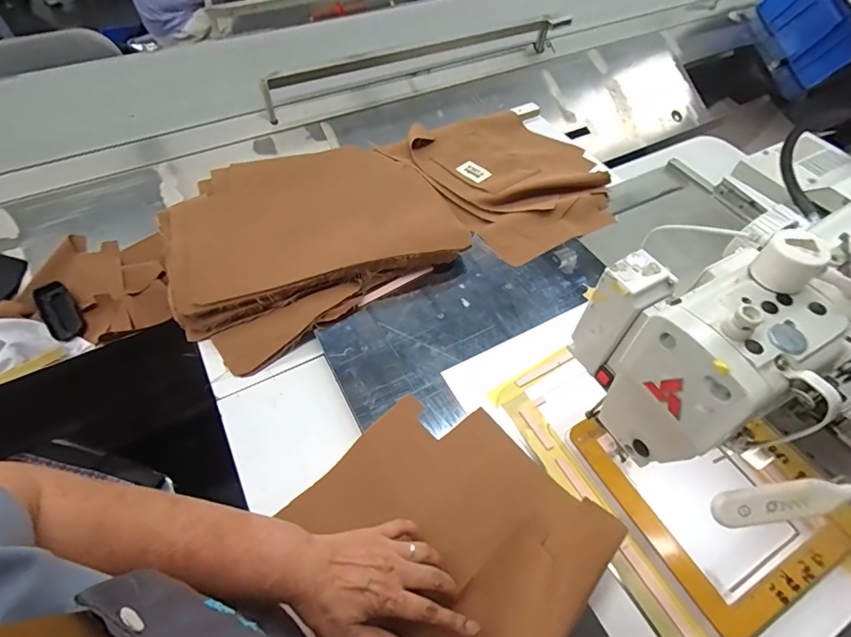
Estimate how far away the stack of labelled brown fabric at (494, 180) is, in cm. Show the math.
Endpoints: (376, 148), (612, 222)
Actual size ≈ 46.9 cm
Size in pixels = sqrt((612 - 376)^2 + (222 - 148)^2) = 247 px
Focal length ≈ 450 px
Depth = focal length * actual size / size in pixels = 450 * 46.9 / 247 = 85.4 cm
